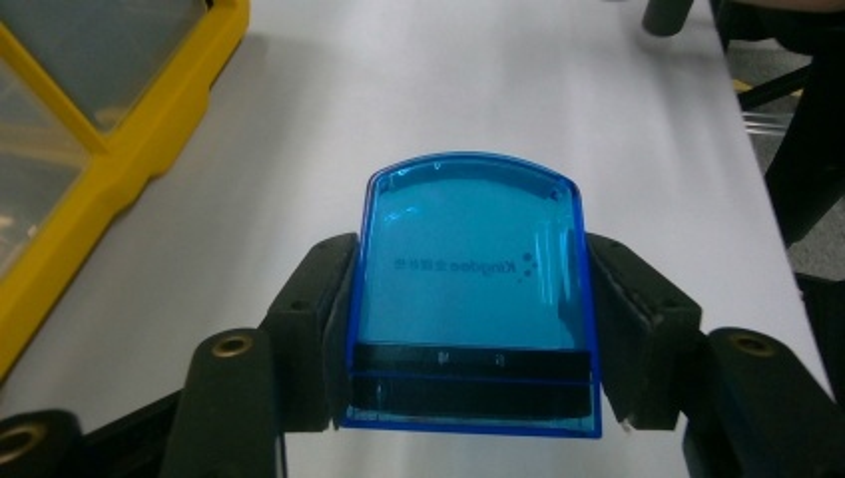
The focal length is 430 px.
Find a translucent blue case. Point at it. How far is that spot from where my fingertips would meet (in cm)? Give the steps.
Where the fingertips would meet: at (459, 267), depth ≈ 11.4 cm
Translucent blue case: at (473, 355), depth ≈ 7.6 cm
Ahead = object depth − fingertip depth = 7.6 − 11.4 = -3.8 cm
Right of the fingertips ≈ -0.1 cm
Down from the fingertips ≈ 1.3 cm
Straight-line distance = √(ahead² + right² + down²) = √((-3.8)² + (-0.1)² + 1.3²) = 4.0 cm
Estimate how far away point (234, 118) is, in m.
0.245
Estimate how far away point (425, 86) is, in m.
0.265
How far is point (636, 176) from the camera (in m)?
0.232
